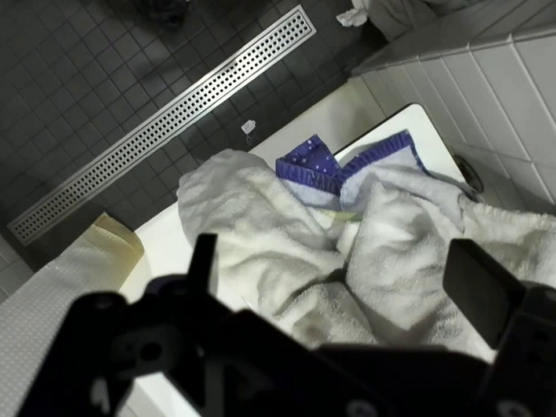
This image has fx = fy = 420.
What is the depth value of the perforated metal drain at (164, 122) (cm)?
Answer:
The perforated metal drain at (164, 122) sits about 106 cm away.
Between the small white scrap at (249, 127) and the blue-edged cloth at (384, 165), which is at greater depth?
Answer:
The small white scrap is further away.
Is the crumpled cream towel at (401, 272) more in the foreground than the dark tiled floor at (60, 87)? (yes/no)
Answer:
Yes.
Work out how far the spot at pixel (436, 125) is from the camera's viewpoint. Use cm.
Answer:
Somewhere near 68 cm.
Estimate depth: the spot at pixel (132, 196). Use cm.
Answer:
The spot at pixel (132, 196) sits about 111 cm away.
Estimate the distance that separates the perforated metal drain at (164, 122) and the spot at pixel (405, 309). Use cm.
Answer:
Estimated: 80 cm.
